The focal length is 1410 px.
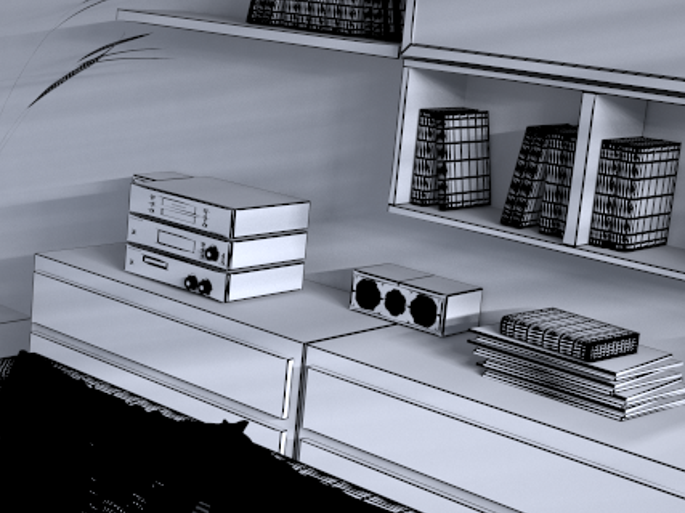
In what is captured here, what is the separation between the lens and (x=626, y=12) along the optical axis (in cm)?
328

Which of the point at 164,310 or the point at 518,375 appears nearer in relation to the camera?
the point at 518,375

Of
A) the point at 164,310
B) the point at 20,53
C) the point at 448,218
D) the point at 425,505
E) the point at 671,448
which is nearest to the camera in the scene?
the point at 671,448

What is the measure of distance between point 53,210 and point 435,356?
79.3 inches

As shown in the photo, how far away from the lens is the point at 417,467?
136 inches

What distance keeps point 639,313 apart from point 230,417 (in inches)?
43.5

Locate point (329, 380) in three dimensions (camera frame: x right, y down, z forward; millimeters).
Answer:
(-35, 314, 3599)

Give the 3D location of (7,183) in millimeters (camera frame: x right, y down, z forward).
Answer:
(-1283, -280, 5320)

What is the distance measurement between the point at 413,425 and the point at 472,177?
2.47 ft

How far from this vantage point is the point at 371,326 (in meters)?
3.91

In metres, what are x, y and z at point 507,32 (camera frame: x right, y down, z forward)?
(0.40, -0.55, 3.49)

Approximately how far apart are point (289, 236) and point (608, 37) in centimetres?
119

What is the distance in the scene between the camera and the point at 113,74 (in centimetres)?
487

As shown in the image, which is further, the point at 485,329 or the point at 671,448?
the point at 485,329

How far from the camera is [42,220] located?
520 centimetres

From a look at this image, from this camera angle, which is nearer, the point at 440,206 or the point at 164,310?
the point at 440,206

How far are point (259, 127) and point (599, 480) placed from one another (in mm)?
1786

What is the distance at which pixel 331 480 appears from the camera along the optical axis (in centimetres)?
248

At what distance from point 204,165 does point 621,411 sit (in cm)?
182

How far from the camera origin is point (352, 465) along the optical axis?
11.7 feet

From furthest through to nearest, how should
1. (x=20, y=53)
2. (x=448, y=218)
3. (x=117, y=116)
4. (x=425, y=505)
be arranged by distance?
(x=20, y=53) > (x=117, y=116) > (x=448, y=218) > (x=425, y=505)

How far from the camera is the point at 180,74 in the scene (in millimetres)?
4657

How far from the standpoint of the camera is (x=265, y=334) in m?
3.76
